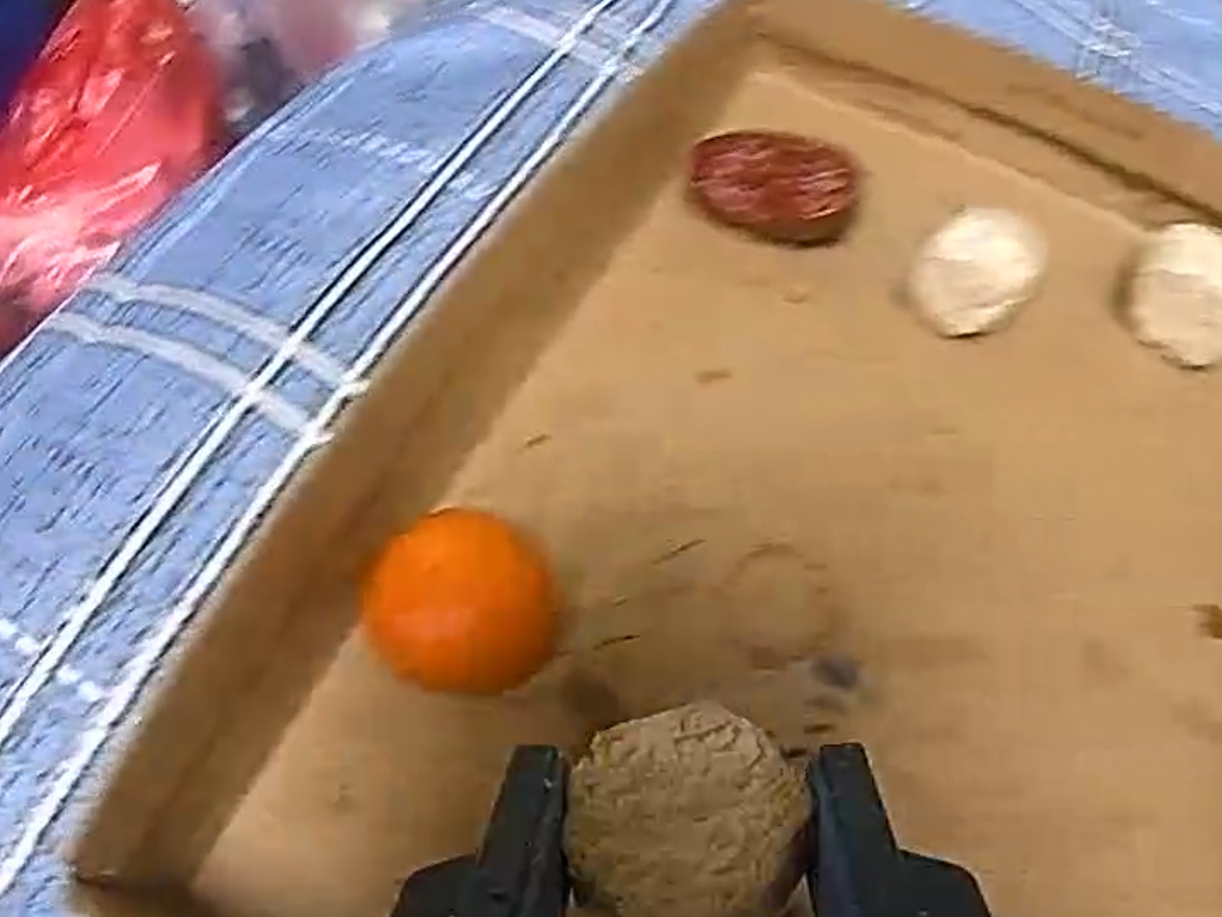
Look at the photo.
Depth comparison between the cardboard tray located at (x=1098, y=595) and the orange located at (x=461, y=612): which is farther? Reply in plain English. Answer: I think the cardboard tray.
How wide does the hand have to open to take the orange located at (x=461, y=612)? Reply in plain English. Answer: 1.3 in wide.
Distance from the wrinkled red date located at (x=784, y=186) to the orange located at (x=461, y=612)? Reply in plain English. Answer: Somewhere around 5.4 in.
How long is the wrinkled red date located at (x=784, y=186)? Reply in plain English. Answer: It measures roughly 1.7 in.
